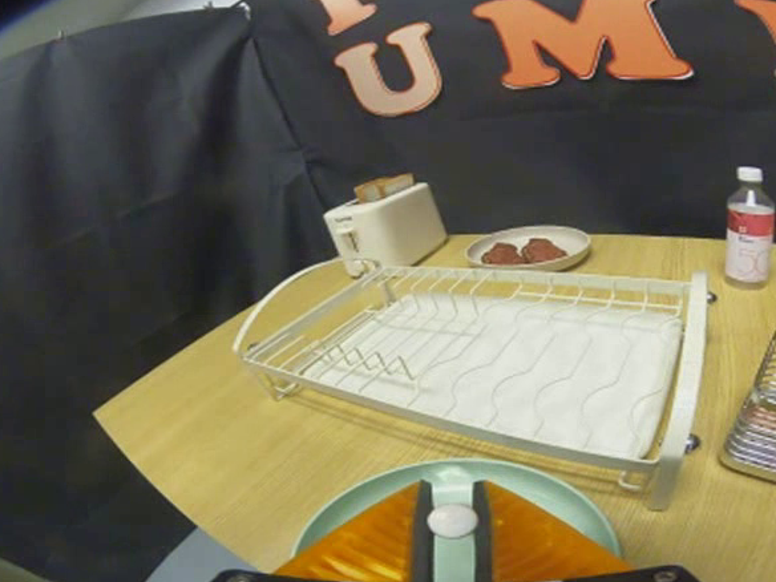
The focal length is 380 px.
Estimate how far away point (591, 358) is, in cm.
36.3
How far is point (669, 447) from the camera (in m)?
0.169
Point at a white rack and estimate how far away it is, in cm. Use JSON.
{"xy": [525, 358], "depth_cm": 39.6}
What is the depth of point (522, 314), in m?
0.469
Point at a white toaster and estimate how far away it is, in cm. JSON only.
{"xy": [389, 231], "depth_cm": 68.1}
